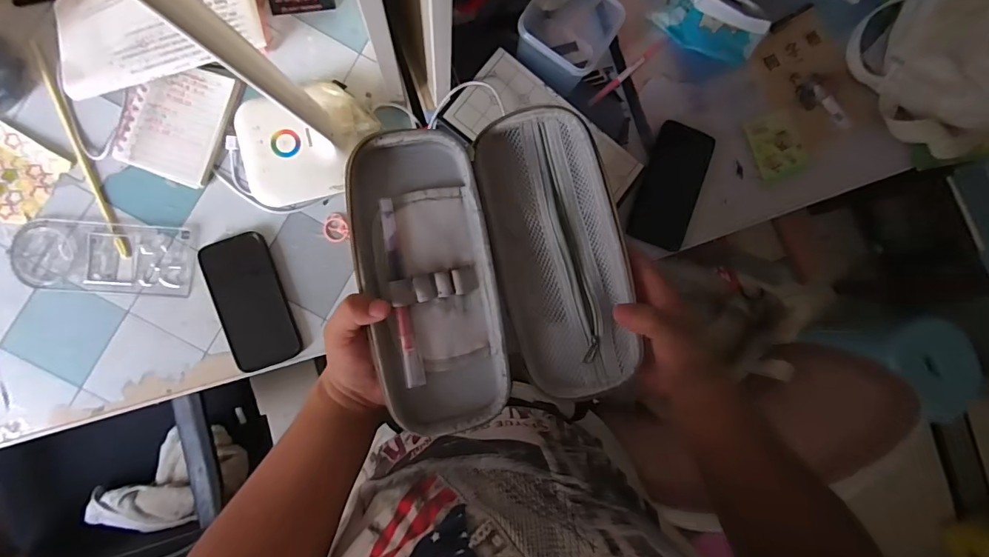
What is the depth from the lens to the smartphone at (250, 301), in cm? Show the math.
Edges: (227, 238), (273, 365)
Actual size across the view ≈ 16.5 cm
Size in pixels = √((273 − 227)² + (365 − 238)²) = 135 px
Focal length ≈ 440 px
Distance = focal length × actual size / size in pixels = 440 × 16.5 / 135 = 53.8 cm
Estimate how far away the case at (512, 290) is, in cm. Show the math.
Edges: (395, 129), (461, 433)
Actual size across the view ≈ 24.3 cm
Size in pixels = √((461 − 395)² + (433 − 129)²) = 311 px
Distance = focal length × actual size / size in pixels = 440 × 24.3 / 311 = 34.4 cm
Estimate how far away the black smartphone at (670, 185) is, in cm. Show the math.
Edges: (691, 126), (650, 245)
Actual size across the view ≈ 17.1 cm
Size in pixels = √((691 − 650)² + (245 − 126)²) = 126 px
Distance = focal length × actual size / size in pixels = 440 × 17.1 / 126 = 59.7 cm
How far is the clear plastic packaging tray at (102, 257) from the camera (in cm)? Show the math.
Edges: (8, 250), (195, 263)
Actual size across the view ≈ 22.2 cm
Size in pixels = √((195 − 8)² + (263 − 250)²) = 187 px
Distance = focal length × actual size / size in pixels = 440 × 22.2 / 187 = 52.2 cm
